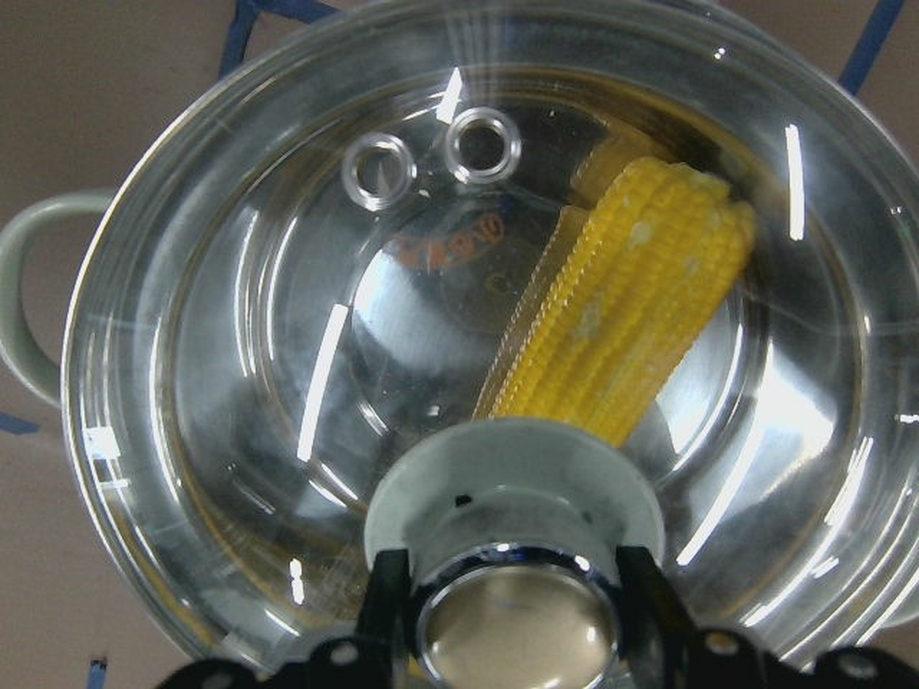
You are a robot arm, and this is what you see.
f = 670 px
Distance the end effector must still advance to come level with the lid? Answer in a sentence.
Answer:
Measured along the approach axis, the fingertips are short of the lid by 11.2 centimetres.
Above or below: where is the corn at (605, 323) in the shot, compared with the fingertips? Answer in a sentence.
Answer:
The corn at (605, 323) appears above the fingertips in the shot.
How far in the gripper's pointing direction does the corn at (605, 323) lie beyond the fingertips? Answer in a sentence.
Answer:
In the gripper's forward direction, the gap from the tips to the corn at (605, 323) measures 6.6 centimetres.
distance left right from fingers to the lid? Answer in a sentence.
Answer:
The off-center distance of the lid from the gripper centerline is 7.2 centimetres to the left.
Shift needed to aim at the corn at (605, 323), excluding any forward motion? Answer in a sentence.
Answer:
In the wrist camera view, aligning the jaws with the corn at (605, 323) takes a move of 3.5 centimetres to the right and 5.8 centimetres up.
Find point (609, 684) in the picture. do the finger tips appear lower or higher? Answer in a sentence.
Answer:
In the picture, the finger tips appear higher than point (609, 684).
